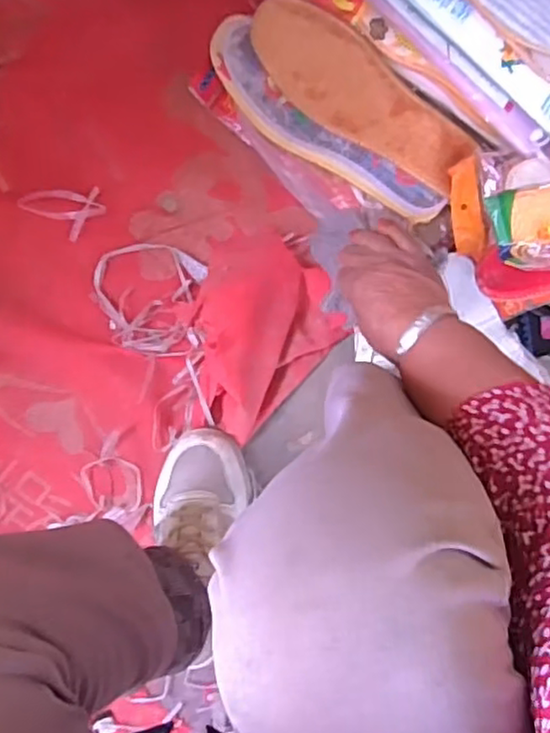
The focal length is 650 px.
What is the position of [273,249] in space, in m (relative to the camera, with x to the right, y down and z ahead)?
(0.001, -0.116, 0.661)

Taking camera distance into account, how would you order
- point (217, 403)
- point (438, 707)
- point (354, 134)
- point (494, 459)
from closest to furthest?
point (438, 707) < point (494, 459) < point (354, 134) < point (217, 403)

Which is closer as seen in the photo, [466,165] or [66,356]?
[466,165]

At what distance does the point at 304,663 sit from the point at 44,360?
565 mm

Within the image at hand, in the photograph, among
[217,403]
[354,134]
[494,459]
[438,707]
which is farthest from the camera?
[217,403]

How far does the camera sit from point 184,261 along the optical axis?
0.702m

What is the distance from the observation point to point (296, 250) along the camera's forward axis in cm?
67.2

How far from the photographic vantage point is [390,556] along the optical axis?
224 mm

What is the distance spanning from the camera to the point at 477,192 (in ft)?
2.018

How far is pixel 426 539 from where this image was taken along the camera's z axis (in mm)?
231

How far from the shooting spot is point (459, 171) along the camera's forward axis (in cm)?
60.8

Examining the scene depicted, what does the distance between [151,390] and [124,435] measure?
0.186 feet

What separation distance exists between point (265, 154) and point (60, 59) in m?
0.238

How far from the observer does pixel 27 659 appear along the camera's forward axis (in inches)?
13.78

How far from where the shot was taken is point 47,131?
0.714 m

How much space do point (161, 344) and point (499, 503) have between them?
43.8 cm

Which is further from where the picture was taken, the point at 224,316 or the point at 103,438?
the point at 103,438

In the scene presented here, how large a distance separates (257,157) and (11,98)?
0.842ft

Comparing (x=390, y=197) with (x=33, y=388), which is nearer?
(x=390, y=197)

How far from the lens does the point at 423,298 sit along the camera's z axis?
1.690ft

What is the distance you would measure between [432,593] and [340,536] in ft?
0.124

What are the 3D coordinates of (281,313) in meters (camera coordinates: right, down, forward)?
(0.009, -0.052, 0.662)

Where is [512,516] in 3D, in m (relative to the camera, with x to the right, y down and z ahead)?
(0.126, 0.080, 0.332)
